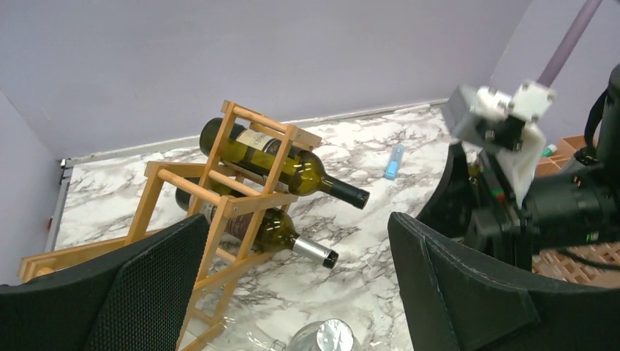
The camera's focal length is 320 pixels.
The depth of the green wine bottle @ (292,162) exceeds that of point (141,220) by 10.4 cm.
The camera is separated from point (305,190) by 49.2 cm.
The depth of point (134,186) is 65.9 cm.
